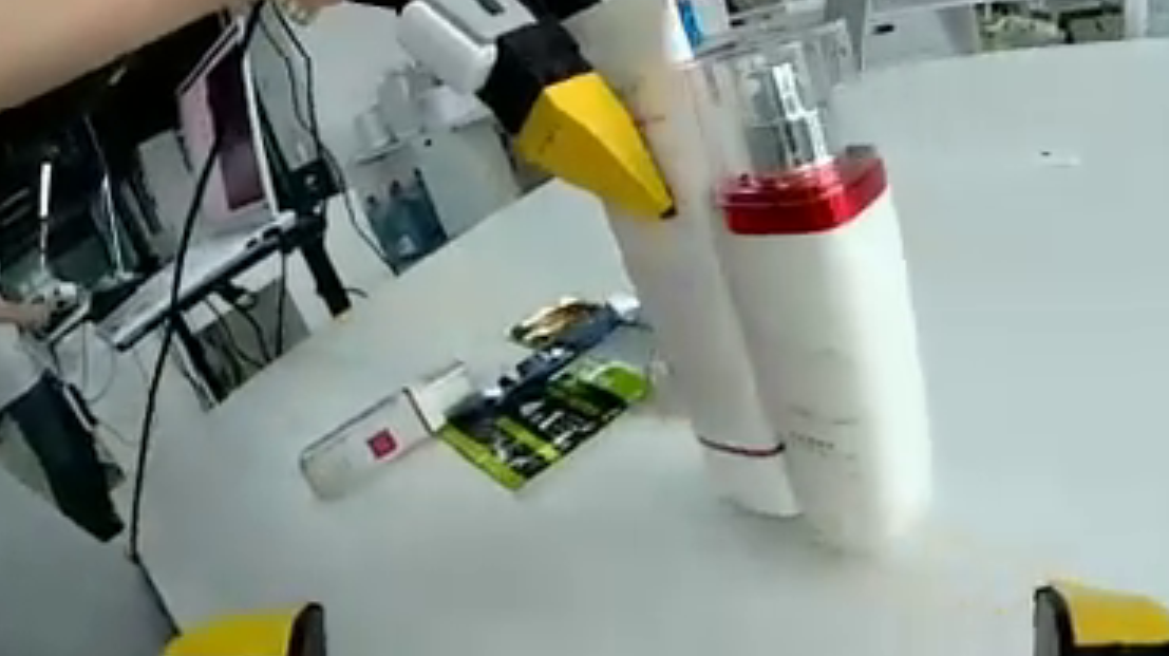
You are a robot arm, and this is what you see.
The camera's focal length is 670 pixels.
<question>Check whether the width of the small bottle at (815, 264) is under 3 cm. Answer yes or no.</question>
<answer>No.</answer>
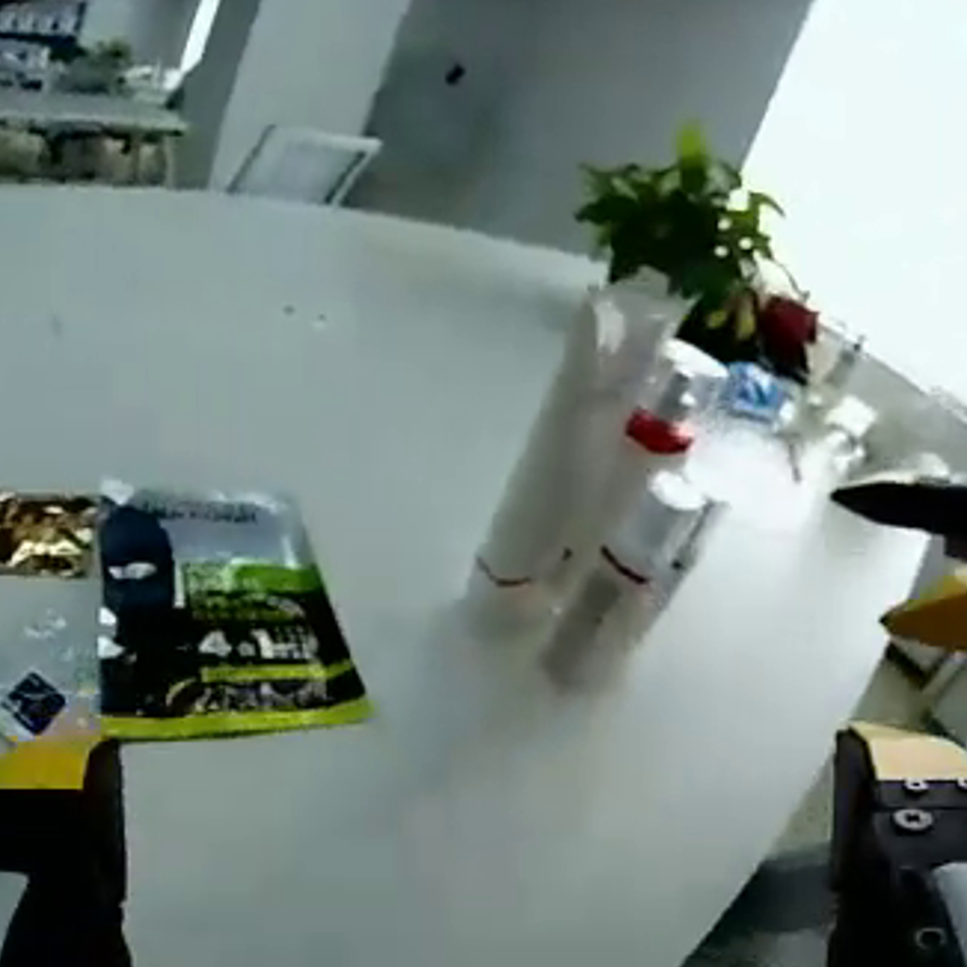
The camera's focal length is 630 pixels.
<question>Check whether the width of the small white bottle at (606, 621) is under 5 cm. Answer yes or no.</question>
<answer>Yes.</answer>
